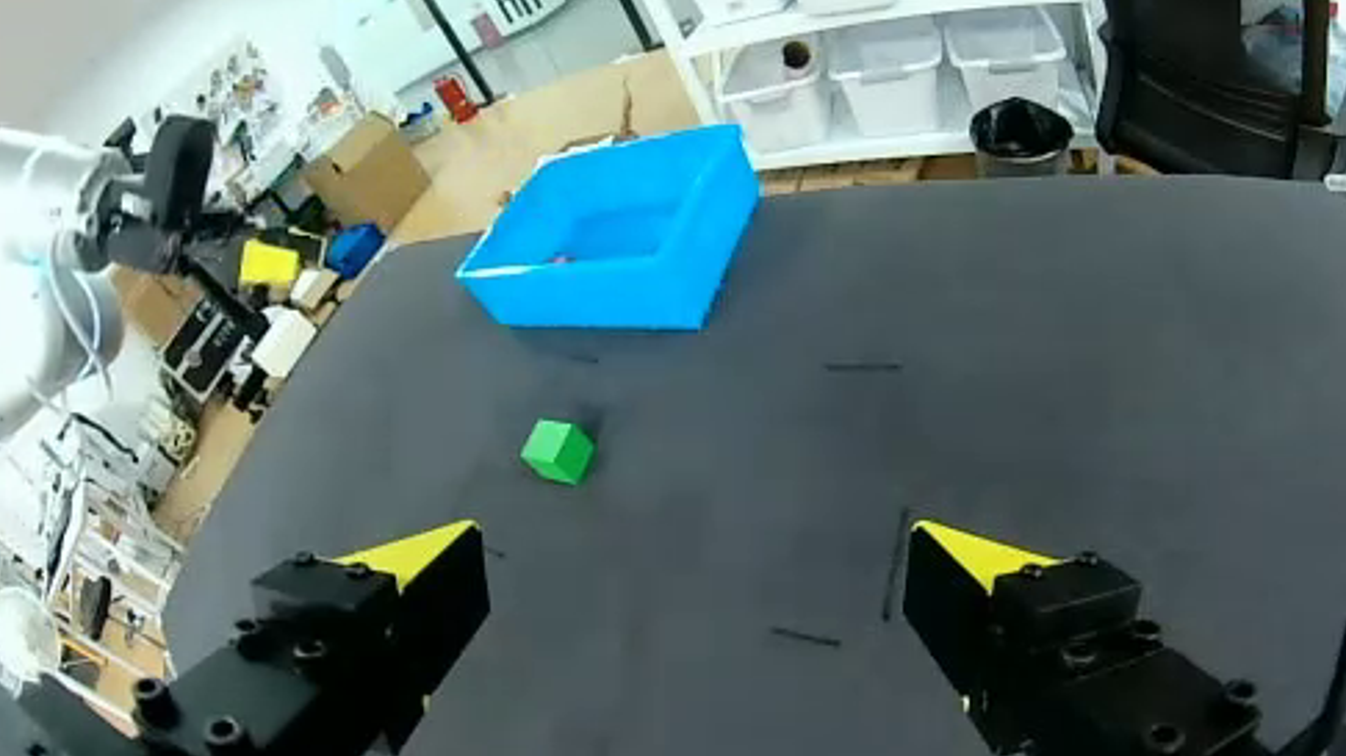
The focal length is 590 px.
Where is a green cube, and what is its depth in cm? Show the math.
Location: (558, 447)
Endpoints: (530, 436), (592, 467)
Size in the image = √((592 − 530)² + (467 − 436)²) = 69 px
True size ≈ 4.5 cm
Distance = focal length × true size ÷ size in the image = 590 × 4.5 ÷ 69 = 38.5 cm
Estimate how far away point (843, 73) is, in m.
1.41
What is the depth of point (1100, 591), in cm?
6.6
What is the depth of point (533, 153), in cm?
268.1
